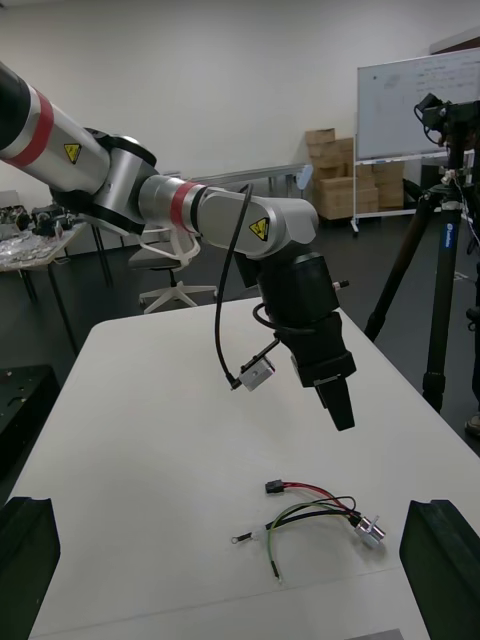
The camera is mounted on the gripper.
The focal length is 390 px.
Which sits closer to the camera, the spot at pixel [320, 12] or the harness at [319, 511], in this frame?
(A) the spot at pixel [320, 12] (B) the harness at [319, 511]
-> B
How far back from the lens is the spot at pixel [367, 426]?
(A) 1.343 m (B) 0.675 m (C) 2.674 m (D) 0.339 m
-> B
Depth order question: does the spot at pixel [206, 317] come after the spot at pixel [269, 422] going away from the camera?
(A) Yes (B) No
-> A
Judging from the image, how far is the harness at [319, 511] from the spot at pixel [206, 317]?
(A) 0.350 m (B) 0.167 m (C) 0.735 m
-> C
